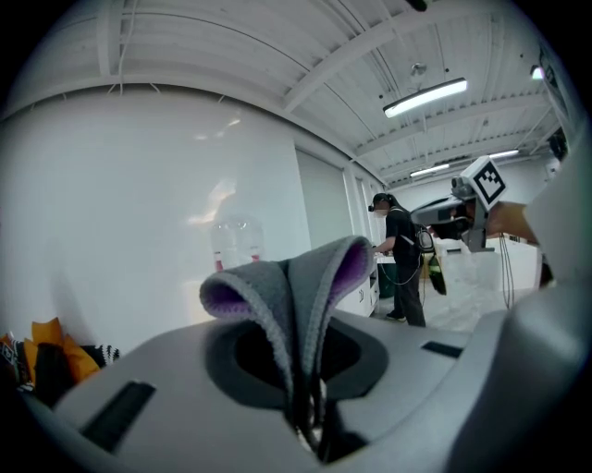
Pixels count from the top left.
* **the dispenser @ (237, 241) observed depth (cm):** 64.3
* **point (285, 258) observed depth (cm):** 131.0
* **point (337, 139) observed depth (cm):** 209.6
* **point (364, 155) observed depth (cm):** 249.2
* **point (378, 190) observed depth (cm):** 404.0
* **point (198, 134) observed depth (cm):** 88.0
